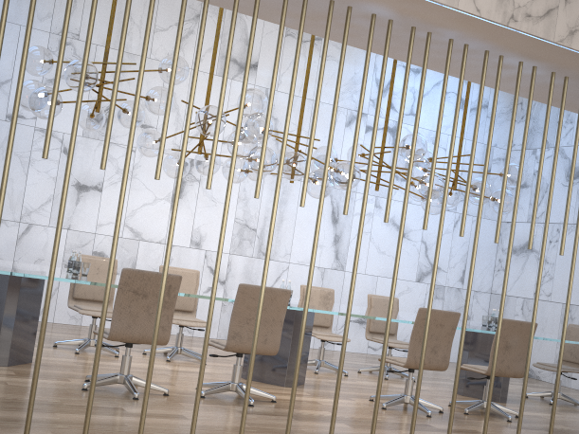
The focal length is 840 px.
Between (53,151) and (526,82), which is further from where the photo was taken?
(53,151)

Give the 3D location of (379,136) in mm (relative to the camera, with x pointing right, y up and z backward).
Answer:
(1428, 1271, -13403)

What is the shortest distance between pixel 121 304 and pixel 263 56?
674cm

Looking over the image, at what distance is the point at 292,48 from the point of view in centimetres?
1263

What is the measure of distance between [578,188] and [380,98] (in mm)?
9955

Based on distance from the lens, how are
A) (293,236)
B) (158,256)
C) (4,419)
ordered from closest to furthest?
(4,419), (158,256), (293,236)

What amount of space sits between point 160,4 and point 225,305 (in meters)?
4.35

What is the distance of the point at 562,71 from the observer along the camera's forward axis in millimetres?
4796

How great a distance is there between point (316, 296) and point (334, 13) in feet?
21.0

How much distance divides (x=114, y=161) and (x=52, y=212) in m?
1.08

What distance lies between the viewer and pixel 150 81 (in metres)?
11.6

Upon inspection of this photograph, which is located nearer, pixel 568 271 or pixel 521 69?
pixel 521 69

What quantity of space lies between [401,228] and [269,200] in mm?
8351

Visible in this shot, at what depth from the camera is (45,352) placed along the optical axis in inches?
323

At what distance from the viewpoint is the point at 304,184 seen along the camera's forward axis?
3.93 metres

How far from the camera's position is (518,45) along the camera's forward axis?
442 centimetres

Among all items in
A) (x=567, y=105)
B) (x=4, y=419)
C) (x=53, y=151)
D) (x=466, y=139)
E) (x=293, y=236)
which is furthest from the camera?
(x=466, y=139)

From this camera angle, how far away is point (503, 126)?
1461cm

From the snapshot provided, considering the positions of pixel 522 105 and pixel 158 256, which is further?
pixel 522 105

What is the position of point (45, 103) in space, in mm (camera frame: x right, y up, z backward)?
(-2054, 954, -7072)

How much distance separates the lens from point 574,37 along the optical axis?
4.36 meters

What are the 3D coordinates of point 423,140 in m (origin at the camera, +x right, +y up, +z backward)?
(1.35, 0.77, -8.54)

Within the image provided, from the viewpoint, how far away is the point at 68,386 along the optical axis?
6574mm
